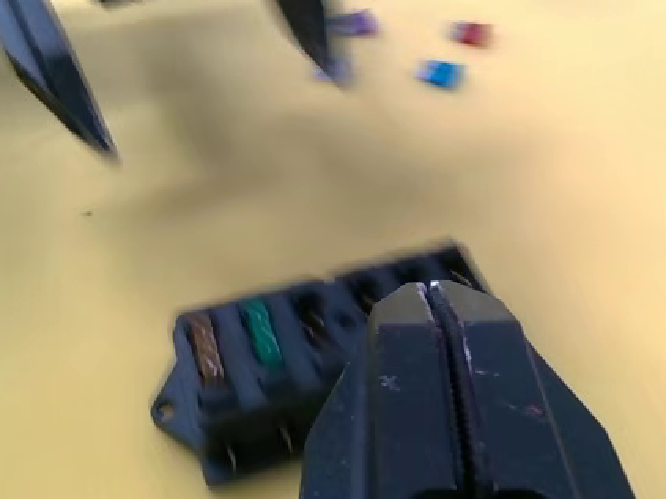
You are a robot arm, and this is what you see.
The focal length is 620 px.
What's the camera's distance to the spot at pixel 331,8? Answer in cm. 19.7 centimetres.
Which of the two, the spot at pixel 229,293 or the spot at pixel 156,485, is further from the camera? The spot at pixel 229,293.
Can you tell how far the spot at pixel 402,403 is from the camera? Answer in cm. 6.5 centimetres.
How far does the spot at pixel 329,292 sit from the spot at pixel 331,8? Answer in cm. 9.3 centimetres.
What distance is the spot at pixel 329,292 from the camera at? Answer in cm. 17.1 centimetres.
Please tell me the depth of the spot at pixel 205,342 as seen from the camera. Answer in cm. 16.2 centimetres.
